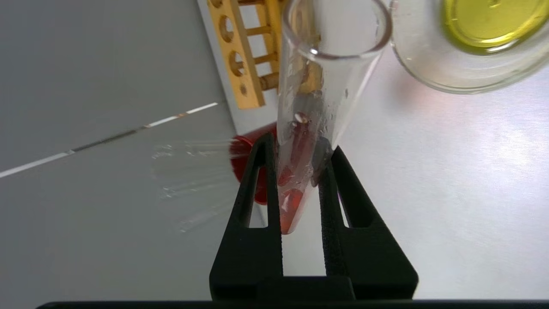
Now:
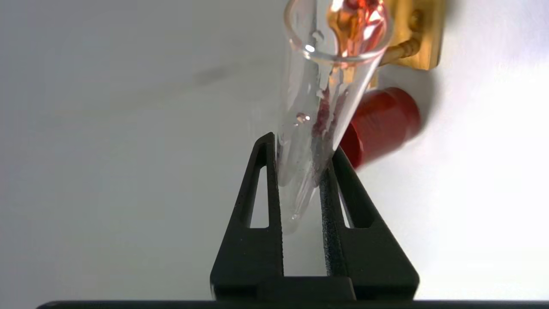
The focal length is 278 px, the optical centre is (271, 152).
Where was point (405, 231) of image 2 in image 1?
hidden
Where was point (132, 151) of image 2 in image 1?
[27, 234]
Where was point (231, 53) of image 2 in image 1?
[142, 113]
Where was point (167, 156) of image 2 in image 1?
[75, 234]
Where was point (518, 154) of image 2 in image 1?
[409, 145]
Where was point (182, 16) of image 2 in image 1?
[82, 81]
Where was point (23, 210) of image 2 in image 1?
out of view
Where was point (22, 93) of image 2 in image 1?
out of view
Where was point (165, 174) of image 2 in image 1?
[74, 256]
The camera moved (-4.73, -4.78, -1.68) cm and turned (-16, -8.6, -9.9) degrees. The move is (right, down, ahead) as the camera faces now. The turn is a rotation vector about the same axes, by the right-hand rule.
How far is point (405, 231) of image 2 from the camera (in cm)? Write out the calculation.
Match in image 1: hidden, so can't triangulate
Depth ≈ 40.3 cm
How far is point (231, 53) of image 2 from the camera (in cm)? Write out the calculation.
Match in image 1: (142, 113)
Lens distortion: small
Without the rotation = (142, 113) rotated by (16, 8.6, 9.9) degrees = (196, 14)
Shift in y = 14 − 53 = -39 px
Pixels from centre = 14 − 152 = -138 px
Depth = (focal length × move down − pixels from centre × move ahead) ÷ shift = (278 × (-4.78) − (-138) × (-1.68)) ÷ (-39) = (-1328.84 − 231.84) ÷ (-39) = -1560.68 ÷ (-39) = 40.0 cm
